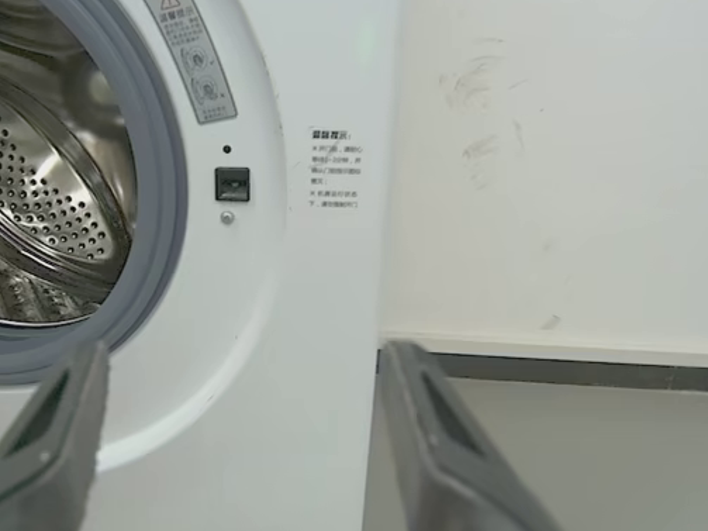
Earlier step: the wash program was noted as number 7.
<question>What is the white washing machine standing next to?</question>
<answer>The washing machine is next to a pale wall with some scuff marks on it.</answer>
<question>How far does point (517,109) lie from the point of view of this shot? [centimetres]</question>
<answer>The depth is 102.8 cm.</answer>
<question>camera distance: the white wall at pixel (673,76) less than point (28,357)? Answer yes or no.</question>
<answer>No.</answer>
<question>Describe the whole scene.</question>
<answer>The front of a white front-loading washing machine fills the left side, with its round opening showing a shiny metal drum with holes. To the right is a pale, scuffed wall with a dark strip along its lower part. Two grey gripper fingers reach in from the bottom of the view.</answer>
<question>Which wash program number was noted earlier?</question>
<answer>The wash program noted earlier was number 7.</answer>
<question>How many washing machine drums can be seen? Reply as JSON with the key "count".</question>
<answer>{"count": 1}</answer>
